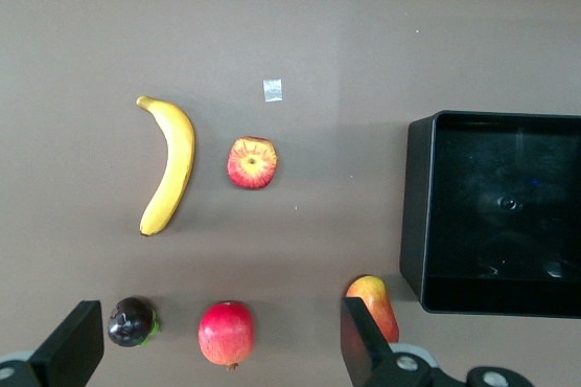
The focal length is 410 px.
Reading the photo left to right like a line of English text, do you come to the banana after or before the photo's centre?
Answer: before
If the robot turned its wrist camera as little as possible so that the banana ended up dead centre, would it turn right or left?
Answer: left
